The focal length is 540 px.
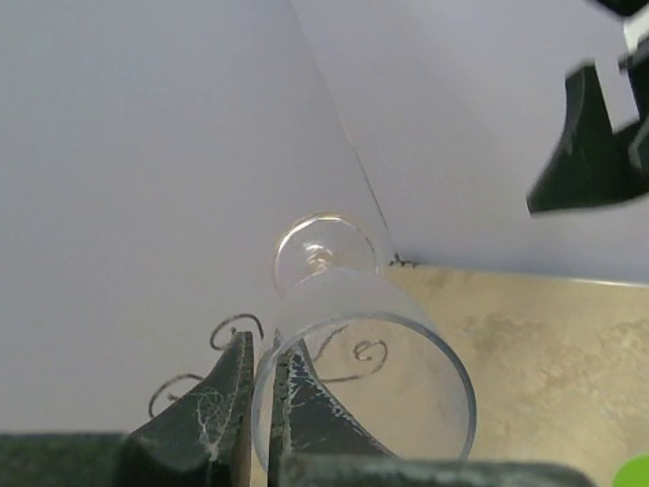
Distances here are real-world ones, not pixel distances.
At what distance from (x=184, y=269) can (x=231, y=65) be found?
0.334 meters

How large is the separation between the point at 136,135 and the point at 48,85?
129 mm

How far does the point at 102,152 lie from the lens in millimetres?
704

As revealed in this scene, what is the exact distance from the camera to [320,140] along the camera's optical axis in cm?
101.1

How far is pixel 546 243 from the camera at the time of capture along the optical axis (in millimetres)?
947

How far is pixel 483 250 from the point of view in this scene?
1040 mm

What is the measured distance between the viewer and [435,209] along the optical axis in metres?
1.050

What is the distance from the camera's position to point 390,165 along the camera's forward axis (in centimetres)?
105.2

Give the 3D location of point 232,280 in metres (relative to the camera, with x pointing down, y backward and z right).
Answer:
(0.061, -0.875, -0.152)

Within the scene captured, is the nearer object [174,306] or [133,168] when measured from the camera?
[133,168]

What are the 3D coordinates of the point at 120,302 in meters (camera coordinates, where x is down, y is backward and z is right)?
(0.082, -0.731, -0.286)

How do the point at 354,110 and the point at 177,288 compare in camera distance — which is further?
the point at 354,110

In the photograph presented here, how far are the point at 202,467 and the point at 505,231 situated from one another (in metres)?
0.988

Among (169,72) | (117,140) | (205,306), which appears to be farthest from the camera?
(205,306)

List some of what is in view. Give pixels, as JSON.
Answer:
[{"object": "glass", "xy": [364, 376]}]

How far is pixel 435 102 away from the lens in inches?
35.53

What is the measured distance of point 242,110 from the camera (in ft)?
2.862

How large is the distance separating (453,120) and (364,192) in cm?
26.7
